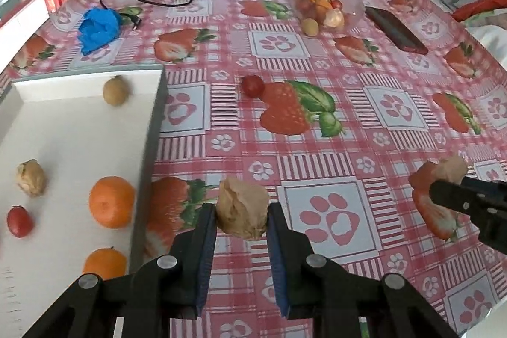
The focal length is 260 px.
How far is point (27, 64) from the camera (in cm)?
27.9
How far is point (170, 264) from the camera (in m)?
0.076
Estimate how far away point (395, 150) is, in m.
0.230
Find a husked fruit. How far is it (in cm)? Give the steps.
Location: (241, 213)
Edges: (237, 237), (247, 181)
Size in pixels = √((247 − 237)² + (237 − 181)²) = 57 px
Physical size ≈ 2.4 cm
Distance from the camera = focal length × physical size / size in pixels = 260 × 2.4 / 57 = 10.9 cm
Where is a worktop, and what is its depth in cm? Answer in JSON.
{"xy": [395, 110], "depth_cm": 26.6}
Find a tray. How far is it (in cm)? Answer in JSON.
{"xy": [154, 127], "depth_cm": 20.9}
